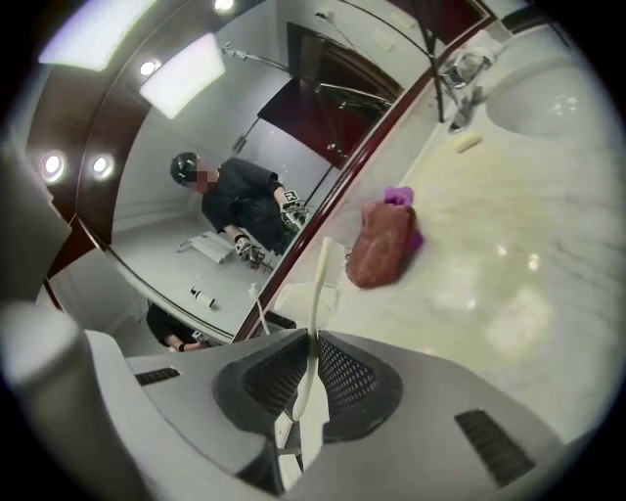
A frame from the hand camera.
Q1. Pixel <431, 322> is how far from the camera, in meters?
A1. 0.124 meters

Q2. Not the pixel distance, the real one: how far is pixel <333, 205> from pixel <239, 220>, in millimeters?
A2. 799 millimeters

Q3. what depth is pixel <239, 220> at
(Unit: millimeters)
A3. 899 millimeters

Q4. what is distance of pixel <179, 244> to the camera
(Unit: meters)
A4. 1.037 meters

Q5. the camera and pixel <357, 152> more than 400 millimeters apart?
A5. no

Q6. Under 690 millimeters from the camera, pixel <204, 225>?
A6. no

